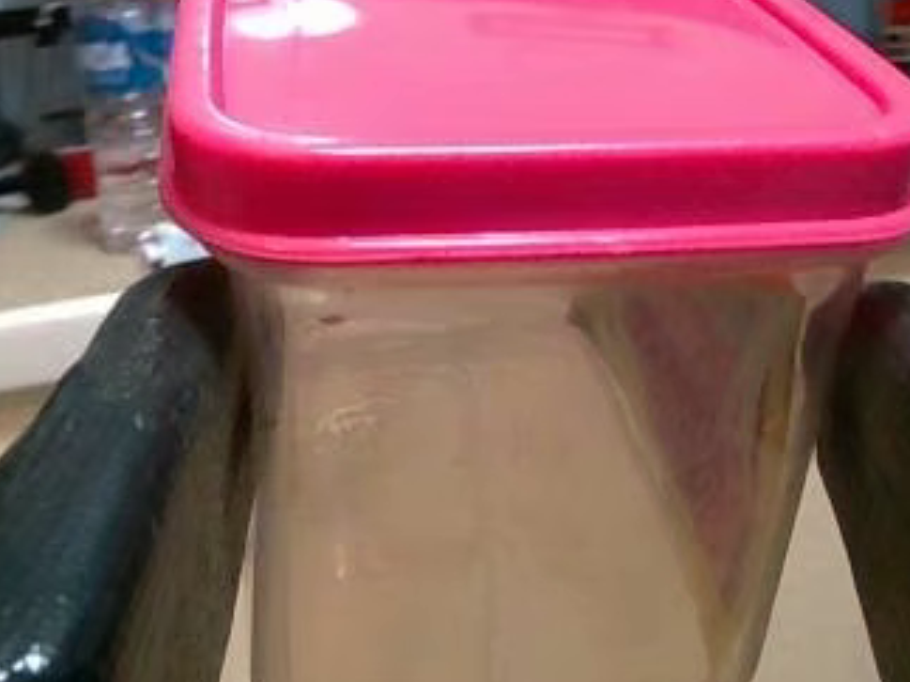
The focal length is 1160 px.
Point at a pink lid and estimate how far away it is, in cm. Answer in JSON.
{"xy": [424, 74], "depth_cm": 9.6}
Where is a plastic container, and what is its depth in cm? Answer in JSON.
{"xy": [547, 187], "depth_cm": 8.2}
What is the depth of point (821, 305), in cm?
9.4
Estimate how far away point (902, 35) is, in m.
1.057
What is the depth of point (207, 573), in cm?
8.0
